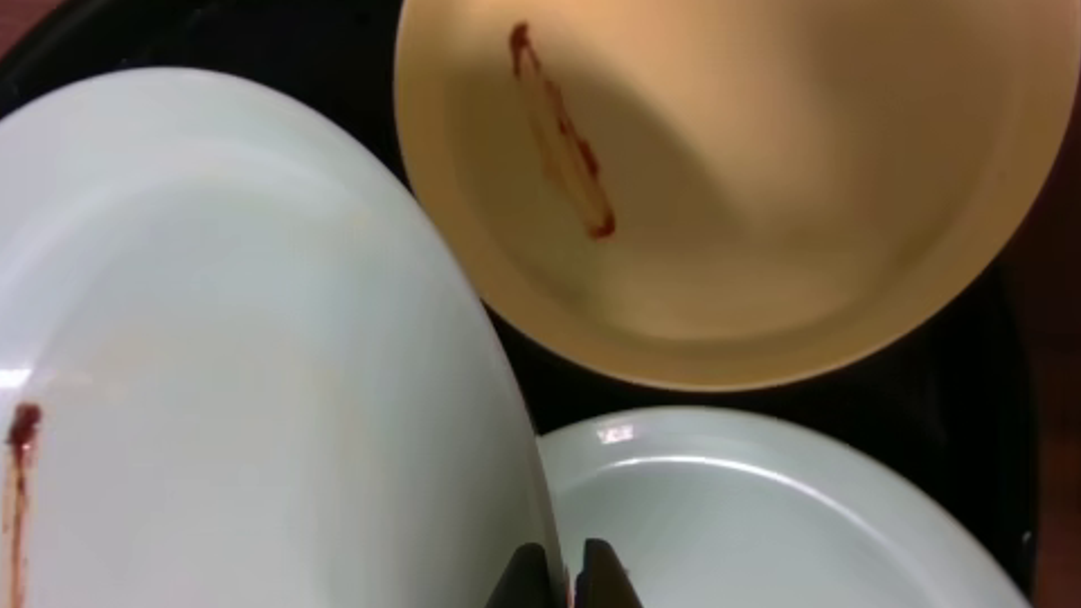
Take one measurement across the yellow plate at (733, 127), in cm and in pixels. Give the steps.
Actual span ≈ 17.8 cm
Edge pixels: (406, 163), (1050, 163)
Apparent span = 1050 - 406 = 644 px
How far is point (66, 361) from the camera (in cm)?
15.2
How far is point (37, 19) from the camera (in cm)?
26.8
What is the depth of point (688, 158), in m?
0.23
